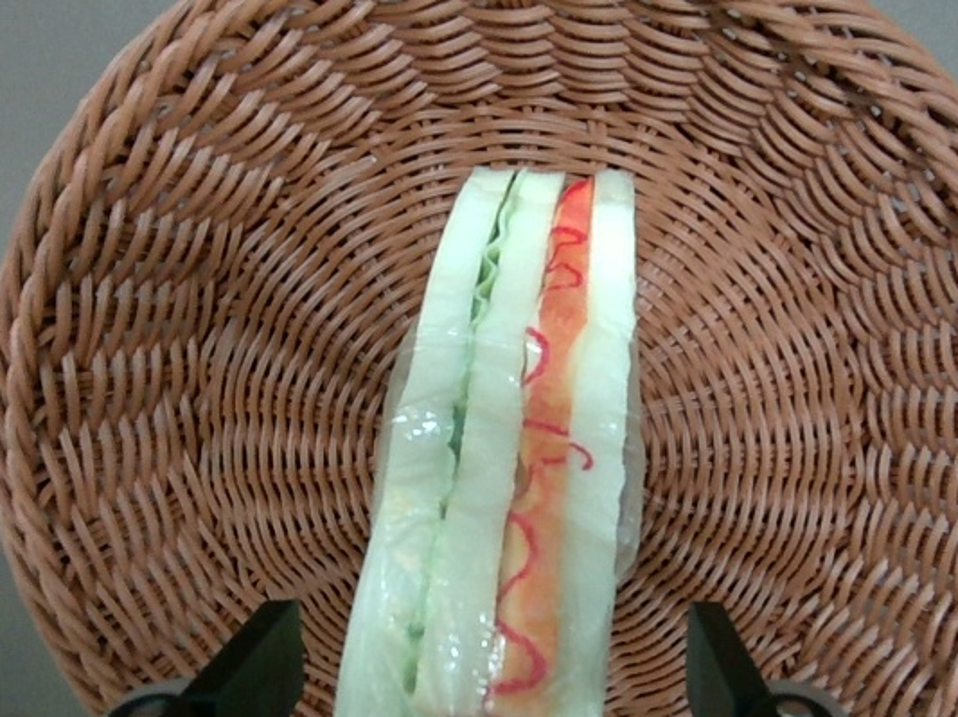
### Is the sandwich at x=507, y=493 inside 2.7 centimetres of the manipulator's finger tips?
no

